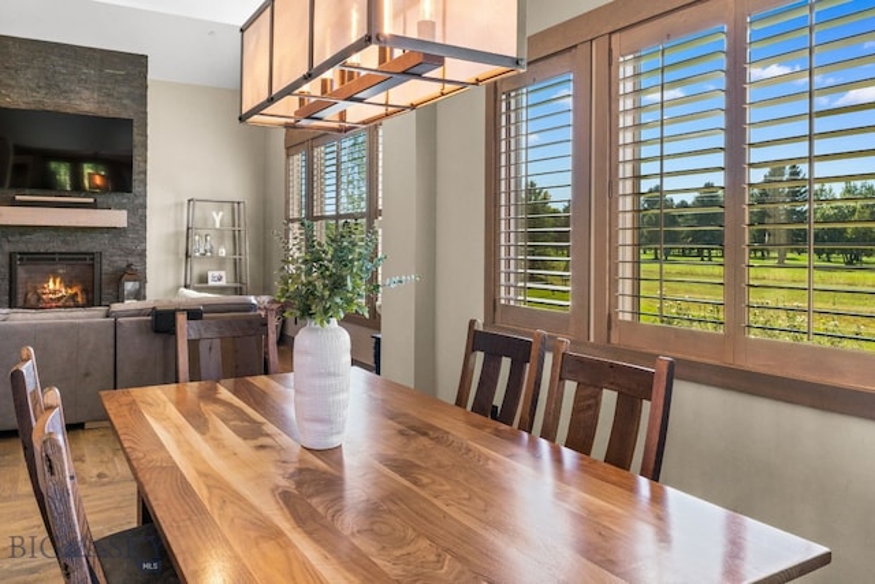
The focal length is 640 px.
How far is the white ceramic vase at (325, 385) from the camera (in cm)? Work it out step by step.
Endpoints: (321, 325), (321, 450)
Actual size ≈ 32.3 cm
Size in pixels = 450 - 325 = 125 px
Distance from the camera = focal length * actual size / size in pixels = 640 * 32.3 / 125 = 165.4 cm
